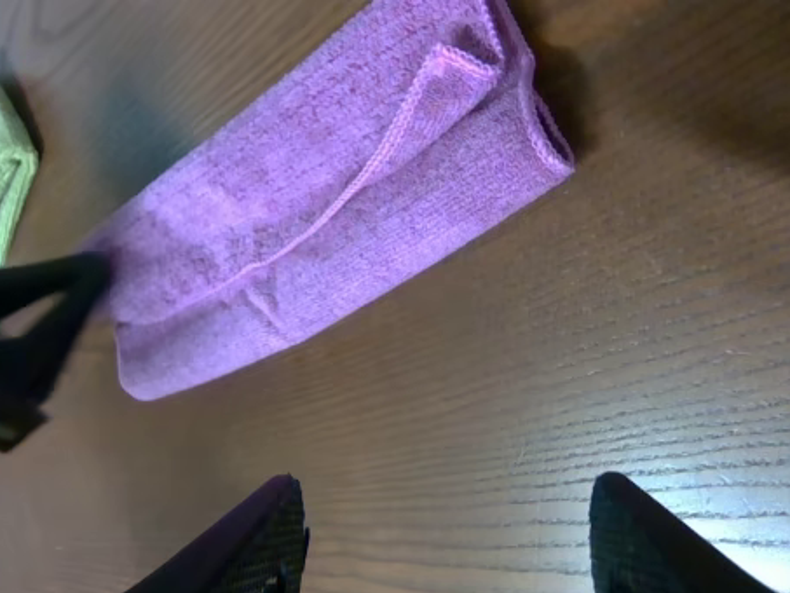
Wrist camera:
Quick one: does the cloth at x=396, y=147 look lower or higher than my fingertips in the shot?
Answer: In the shot, the cloth at x=396, y=147 appears higher than the fingertips.
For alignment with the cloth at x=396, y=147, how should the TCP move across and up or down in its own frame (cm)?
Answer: I'd say 1.7cm to the left and 3.9cm up.
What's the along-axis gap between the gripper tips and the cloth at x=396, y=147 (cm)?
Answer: It's 14.7cm.
